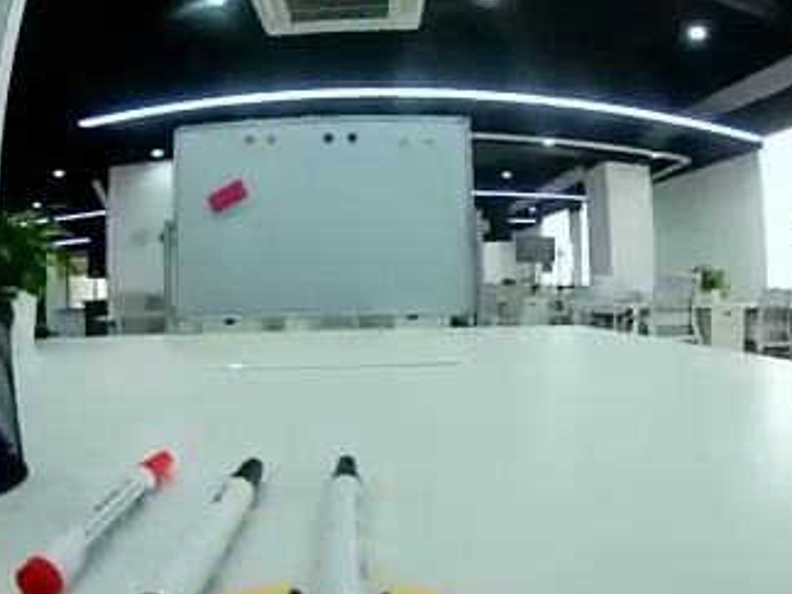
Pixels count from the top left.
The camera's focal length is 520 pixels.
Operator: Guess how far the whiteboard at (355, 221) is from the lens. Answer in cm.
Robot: 144.3 centimeters
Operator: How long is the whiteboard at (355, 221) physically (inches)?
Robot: 34.9 inches
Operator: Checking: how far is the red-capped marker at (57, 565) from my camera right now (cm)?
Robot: 12.5 centimeters
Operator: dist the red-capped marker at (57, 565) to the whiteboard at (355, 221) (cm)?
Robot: 138.7 centimeters
